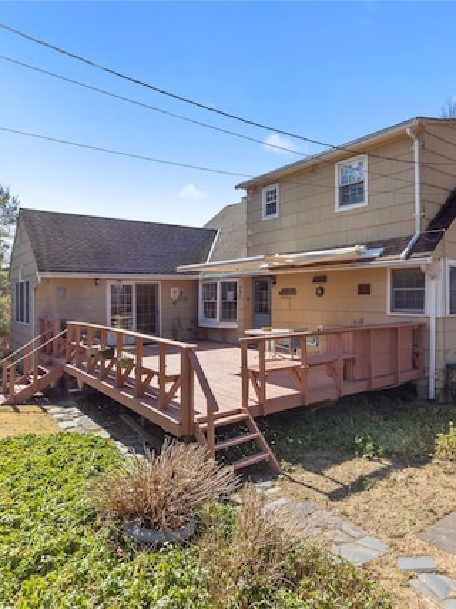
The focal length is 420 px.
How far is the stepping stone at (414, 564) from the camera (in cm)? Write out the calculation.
Edges: (397, 564), (436, 564)
Actual span ≈ 32.2 cm
Apparent span = 436 - 397 = 39 px
Distance from the camera = focal length × actual span / apparent span = 420 × 32.2 / 39 = 346.8 cm
